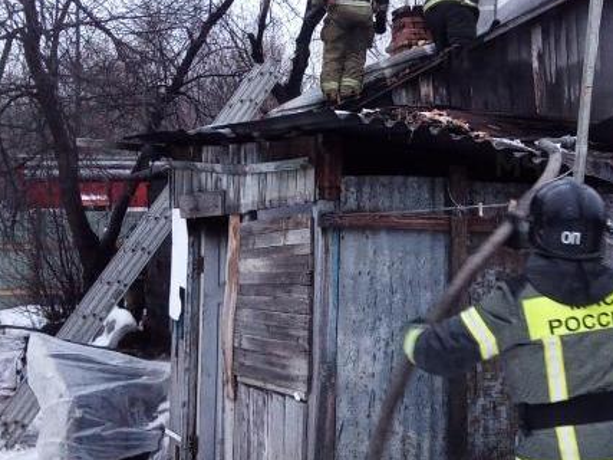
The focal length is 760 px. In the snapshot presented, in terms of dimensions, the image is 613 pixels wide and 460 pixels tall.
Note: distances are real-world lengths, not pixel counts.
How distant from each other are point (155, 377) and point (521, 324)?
639cm

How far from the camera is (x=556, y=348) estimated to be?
315 centimetres

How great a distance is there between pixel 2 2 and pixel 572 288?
10553 mm

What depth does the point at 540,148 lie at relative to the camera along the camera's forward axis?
5.10 metres

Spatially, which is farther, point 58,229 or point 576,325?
point 58,229

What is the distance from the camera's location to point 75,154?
12.0m

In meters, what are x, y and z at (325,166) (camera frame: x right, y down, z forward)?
(0.14, -0.45, 5.37)

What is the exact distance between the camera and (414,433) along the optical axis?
18.0ft

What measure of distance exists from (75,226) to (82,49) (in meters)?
2.74

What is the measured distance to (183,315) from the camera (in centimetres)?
801

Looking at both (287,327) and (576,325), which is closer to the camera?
(576,325)

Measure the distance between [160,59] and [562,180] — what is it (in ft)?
32.9

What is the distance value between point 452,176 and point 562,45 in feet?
8.15

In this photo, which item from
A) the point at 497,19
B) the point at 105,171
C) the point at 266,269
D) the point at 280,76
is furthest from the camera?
the point at 105,171

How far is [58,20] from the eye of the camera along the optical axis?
37.9 feet

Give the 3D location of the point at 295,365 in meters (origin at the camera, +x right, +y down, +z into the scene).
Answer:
(-0.07, 0.97, 5.62)

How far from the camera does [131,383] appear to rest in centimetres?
863

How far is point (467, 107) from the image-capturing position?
6.94 meters

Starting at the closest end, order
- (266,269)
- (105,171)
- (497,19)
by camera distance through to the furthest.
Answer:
1. (266,269)
2. (497,19)
3. (105,171)

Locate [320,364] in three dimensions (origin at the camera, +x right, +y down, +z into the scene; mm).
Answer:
(109, 920, 5349)

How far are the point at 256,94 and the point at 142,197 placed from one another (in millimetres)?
12472

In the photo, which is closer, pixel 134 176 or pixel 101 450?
pixel 101 450

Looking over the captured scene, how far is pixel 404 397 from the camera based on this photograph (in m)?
5.42
